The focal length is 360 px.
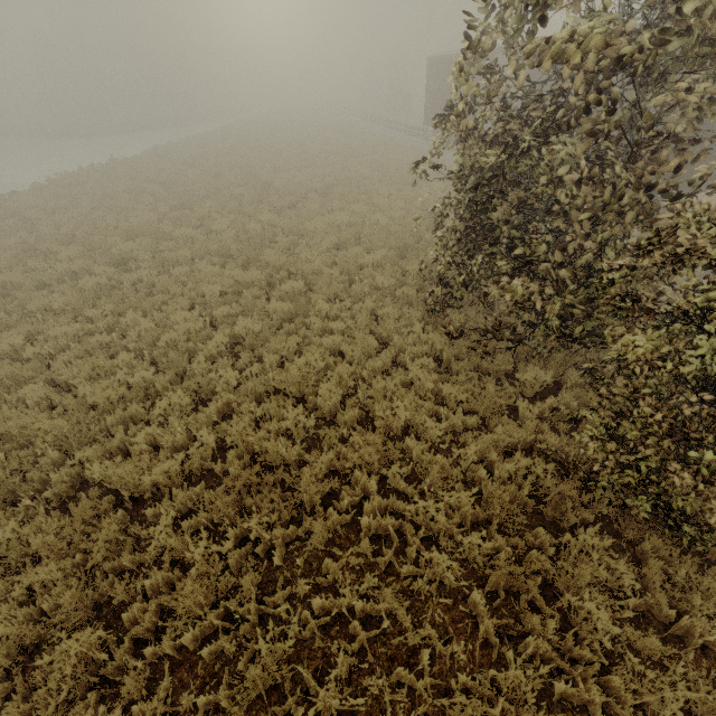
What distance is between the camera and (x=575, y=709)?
3.44 meters

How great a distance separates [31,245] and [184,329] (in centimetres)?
984

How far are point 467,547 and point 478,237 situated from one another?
520cm

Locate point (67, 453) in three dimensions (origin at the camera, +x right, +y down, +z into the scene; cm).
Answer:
(-496, 163, 612)

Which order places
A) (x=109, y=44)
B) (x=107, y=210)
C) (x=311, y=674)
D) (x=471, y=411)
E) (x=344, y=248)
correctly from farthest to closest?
(x=109, y=44) > (x=107, y=210) > (x=344, y=248) > (x=471, y=411) > (x=311, y=674)

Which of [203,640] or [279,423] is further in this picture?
[279,423]

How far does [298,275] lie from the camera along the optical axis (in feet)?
33.0

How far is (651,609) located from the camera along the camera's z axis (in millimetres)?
3902

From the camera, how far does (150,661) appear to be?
3.86 metres

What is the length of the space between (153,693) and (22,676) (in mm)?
1489

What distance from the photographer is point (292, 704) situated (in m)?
3.54

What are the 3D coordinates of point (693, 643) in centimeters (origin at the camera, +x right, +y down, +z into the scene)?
(346, 295, 369)

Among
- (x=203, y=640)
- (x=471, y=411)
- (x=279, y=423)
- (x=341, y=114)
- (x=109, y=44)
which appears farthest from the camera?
(x=109, y=44)

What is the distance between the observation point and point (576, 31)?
10.3ft

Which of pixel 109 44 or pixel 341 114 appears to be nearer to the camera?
pixel 341 114

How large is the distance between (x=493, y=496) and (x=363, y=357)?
3.48m

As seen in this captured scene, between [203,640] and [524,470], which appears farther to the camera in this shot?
[524,470]

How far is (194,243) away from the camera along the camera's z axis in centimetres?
1331

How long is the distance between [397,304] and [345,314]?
1310 millimetres

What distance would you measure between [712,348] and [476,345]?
4.66m

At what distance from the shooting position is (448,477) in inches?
215

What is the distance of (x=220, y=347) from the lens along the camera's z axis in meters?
7.86

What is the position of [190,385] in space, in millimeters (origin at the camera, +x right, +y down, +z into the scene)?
(-3217, 527, 6887)
